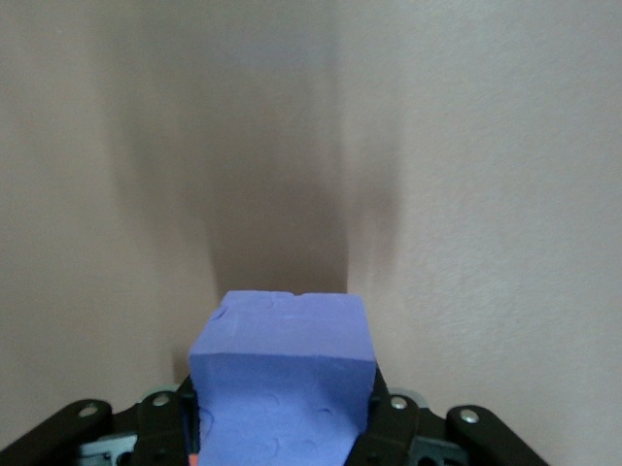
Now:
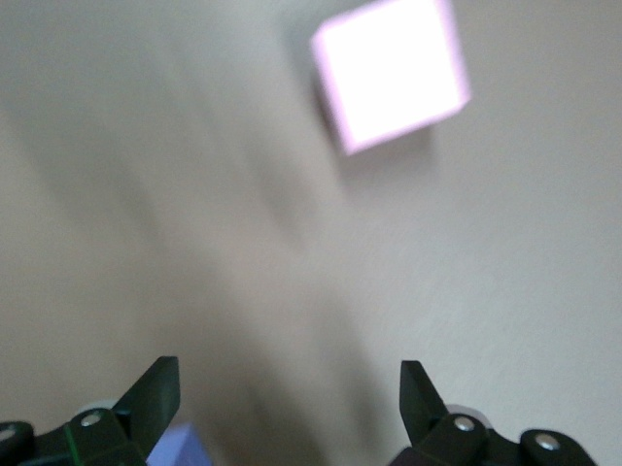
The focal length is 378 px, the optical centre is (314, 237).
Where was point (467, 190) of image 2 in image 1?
out of view
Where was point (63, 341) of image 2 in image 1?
[216, 103]
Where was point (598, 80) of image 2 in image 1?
out of view
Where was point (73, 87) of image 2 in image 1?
out of view
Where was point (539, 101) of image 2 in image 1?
out of view
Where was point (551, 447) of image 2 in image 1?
on the gripper
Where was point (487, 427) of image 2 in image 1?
on the gripper
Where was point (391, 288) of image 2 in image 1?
out of view
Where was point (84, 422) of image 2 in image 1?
on the gripper
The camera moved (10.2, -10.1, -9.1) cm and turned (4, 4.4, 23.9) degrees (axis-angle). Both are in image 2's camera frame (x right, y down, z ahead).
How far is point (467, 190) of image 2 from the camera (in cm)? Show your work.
Match in image 1: out of view, so can't triangulate
Depth by eye ≈ 25.5 cm
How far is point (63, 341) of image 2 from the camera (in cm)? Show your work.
Match in image 1: (216, 103)
Lens distortion: small
With the camera's turn undone = (216, 103) rotated by (-4, -4.4, -23.9) degrees = (146, 185)
Parallax in y = 185 - 341 = -156 px
Pixels from centre = 185 - 237 = -52 px
Depth = (focal length × move down - pixels from centre × move ahead) / parallax = (378 × (-10.1) - (-52) × (-9.1)) / (-156) = (-3817.8 - 473.2) / (-156) = -4291 / (-156) = 27.5 cm
